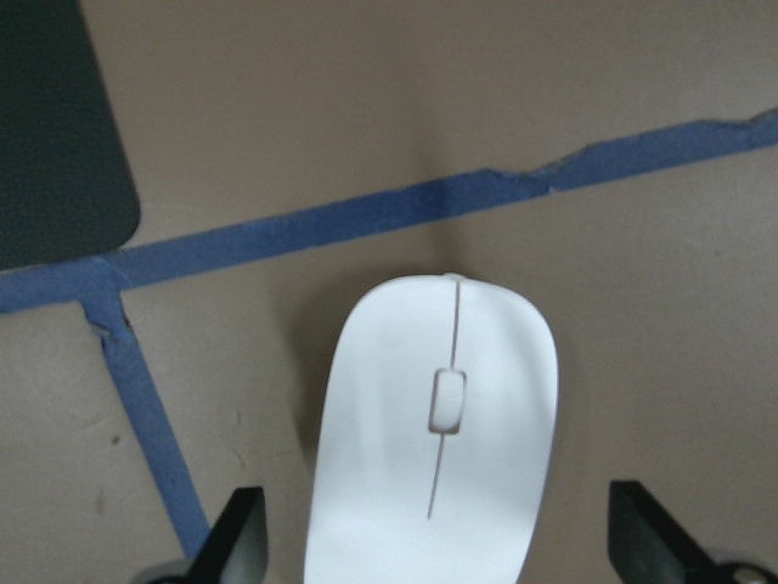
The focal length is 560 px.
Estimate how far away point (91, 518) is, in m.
0.162
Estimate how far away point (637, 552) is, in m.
0.128
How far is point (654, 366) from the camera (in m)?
0.157
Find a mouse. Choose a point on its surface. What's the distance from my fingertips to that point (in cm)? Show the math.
Where the fingertips would meet: at (434, 499), depth ≈ 16.0 cm
Mouse: at (439, 416), depth ≈ 13.7 cm
Forward = object depth - fingertip depth = 13.7 - 16.0 = -2.3 cm
Right of the fingertips ≈ 0.0 cm
Down from the fingertips ≈ -2.9 cm
Distance = √(forward² + right² + down²) = √((-2.3)² + 0.0² + (-2.9)²) = 3.7 cm
